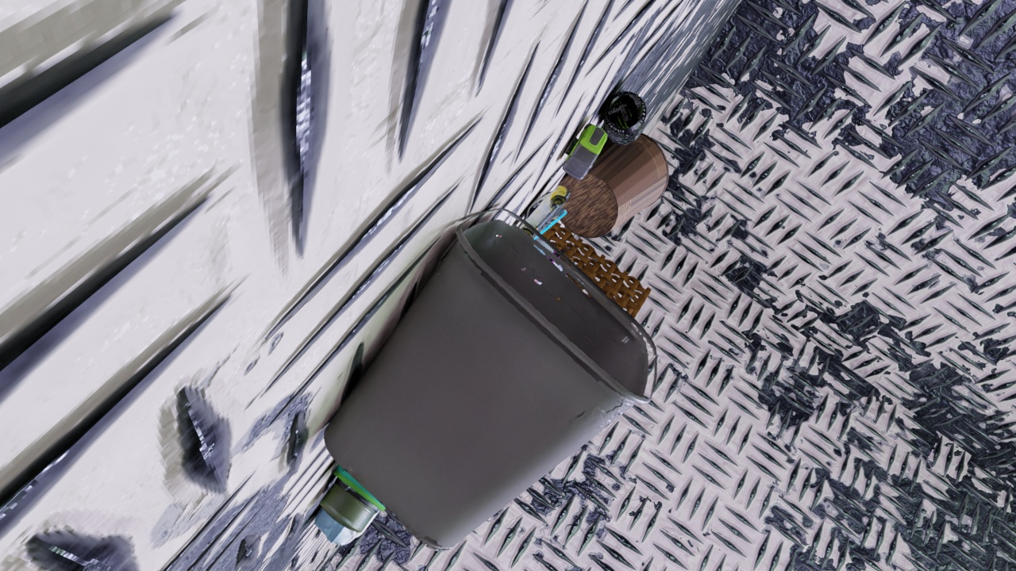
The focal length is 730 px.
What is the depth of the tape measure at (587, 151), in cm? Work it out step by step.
Endpoints: (599, 127), (571, 177)
Real size ≈ 6.6 cm
Apparent size = √((599 - 571)² + (177 - 127)²) = 57 px
Distance = focal length × real size / apparent size = 730 × 6.6 / 57 = 84.5 cm
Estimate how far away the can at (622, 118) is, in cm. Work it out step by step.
Endpoints: (624, 91), (624, 144)
Real size ≈ 7.0 cm
Apparent size = 144 - 91 = 53 px
Distance = focal length × real size / apparent size = 730 × 7.0 / 53 = 96.4 cm
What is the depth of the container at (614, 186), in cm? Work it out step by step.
Endpoints: (562, 222), (663, 153)
Real size ≈ 18.4 cm
Apparent size = √((663 - 562)² + (222 - 153)²) = 122 px
Distance = focal length × real size / apparent size = 730 × 18.4 / 122 = 110.1 cm
